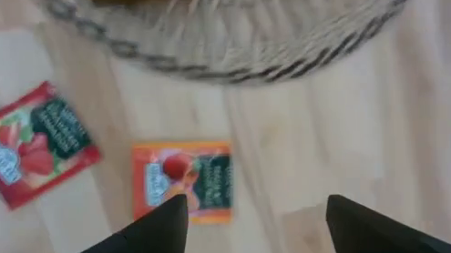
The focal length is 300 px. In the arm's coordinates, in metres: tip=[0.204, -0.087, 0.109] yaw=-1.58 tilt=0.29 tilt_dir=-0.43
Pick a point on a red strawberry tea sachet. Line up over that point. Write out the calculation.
Red strawberry tea sachet: at (29, 144)
Spot straight below the gripper: (223, 163)
Offset right in the picture ≈ -0.141 m
Offset up in the picture ≈ 0.016 m
Picture right, in the arm's axes = (cos(yaw), sin(yaw)) = (cos(-1.58), sin(-1.58)) = (-0.009, -1.000)
Picture up, in the arm's axes = (-sin(yaw), cos(yaw)) = (1.000, -0.009)
Move = offset right * picture right + offset up * picture up = -0.141 * (-0.009, -1.000) + 0.016 * (1.000, -0.009) = (0.017, 0.141) m
New position = tip + move = (0.204, -0.087) + (0.017, 0.141) = (0.221, 0.054) m
Distance to move = sqrt(0.017^2 + 0.141^2) = 0.142 m
Already lined up (within 0.02 m)? 0.142 >= 0.02, so no
